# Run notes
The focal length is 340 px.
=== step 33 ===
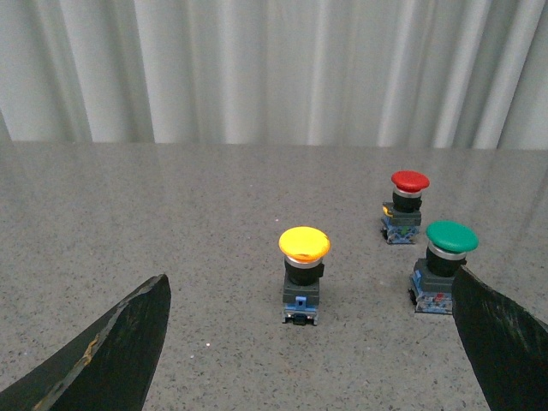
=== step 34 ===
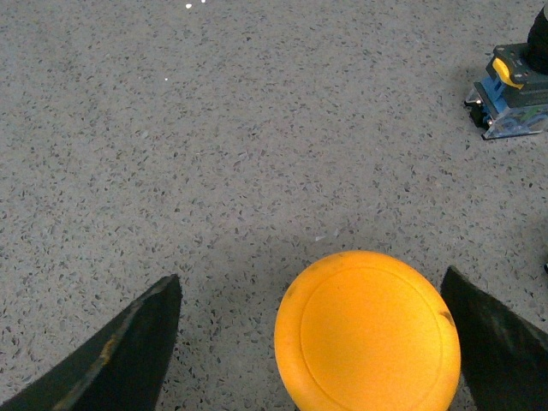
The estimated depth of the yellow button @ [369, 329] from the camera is 7.2cm.
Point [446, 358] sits 7.0cm from the camera.
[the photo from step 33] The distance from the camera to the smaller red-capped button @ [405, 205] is 36.3cm.
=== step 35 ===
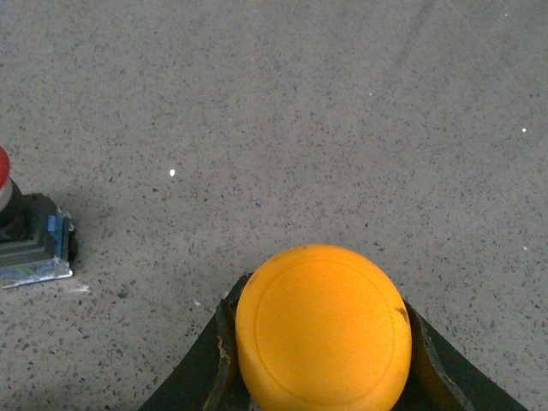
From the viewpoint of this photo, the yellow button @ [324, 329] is 7.0cm away.
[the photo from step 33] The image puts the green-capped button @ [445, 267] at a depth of 26.8cm.
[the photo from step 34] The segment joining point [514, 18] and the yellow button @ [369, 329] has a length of 26.8cm.
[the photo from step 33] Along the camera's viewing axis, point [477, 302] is 8.7cm out.
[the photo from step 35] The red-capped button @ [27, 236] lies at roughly 13.8cm from the camera.
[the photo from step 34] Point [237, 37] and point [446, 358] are 22.6cm apart.
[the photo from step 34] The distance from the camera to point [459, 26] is 23.1cm.
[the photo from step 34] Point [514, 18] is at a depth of 23.3cm.
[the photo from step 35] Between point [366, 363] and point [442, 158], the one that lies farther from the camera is point [442, 158].
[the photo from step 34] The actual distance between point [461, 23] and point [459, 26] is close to 0.4cm.
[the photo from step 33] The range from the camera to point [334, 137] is 68.1cm.
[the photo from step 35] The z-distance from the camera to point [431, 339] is 7.1cm.
